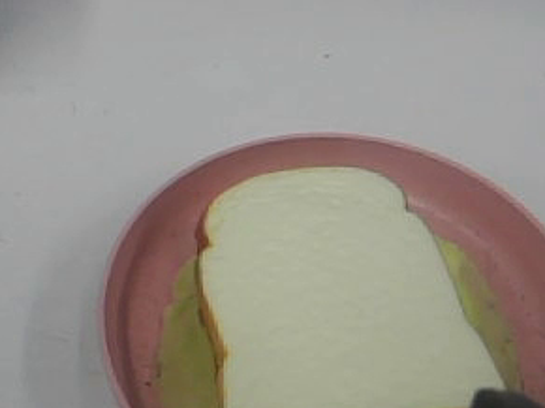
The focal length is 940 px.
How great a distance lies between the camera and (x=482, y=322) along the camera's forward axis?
413 mm

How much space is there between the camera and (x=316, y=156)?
0.473 m

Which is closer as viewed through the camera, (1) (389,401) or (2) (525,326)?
(1) (389,401)

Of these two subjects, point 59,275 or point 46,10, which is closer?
point 59,275

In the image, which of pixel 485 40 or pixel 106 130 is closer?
pixel 106 130

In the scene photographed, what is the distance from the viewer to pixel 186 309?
415 mm

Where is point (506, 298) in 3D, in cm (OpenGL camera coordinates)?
(10.6, -4.3, -44.1)

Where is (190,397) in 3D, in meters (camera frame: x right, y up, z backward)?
(-0.034, -0.080, -0.383)

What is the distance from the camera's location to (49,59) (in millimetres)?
553

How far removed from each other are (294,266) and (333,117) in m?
0.158

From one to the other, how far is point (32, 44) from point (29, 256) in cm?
16.7

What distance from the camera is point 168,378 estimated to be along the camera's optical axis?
395 mm

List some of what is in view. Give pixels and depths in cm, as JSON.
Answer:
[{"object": "sandwich", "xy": [337, 309], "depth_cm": 37.8}, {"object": "round pink plate", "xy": [532, 271], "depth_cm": 44.2}]

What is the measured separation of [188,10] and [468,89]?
0.178 metres

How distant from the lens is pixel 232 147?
0.509 m

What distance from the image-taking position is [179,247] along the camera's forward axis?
1.452 ft

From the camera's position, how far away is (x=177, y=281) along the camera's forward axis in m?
0.432

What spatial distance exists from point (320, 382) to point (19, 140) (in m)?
0.240
